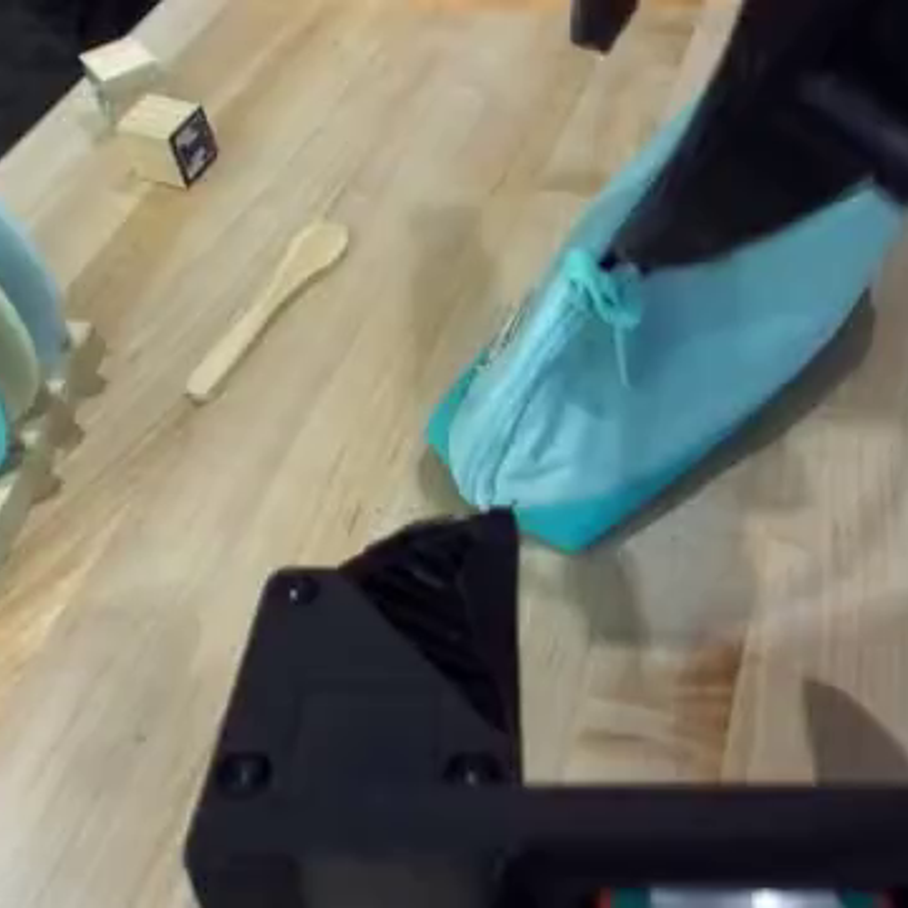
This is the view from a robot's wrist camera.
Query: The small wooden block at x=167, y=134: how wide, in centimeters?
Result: Approx. 4.0 cm
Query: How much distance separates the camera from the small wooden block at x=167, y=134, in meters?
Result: Approx. 0.428 m
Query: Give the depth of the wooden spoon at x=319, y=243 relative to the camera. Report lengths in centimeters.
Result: Approx. 42.0 cm
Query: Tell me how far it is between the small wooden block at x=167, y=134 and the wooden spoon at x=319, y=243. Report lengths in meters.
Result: Approx. 0.089 m
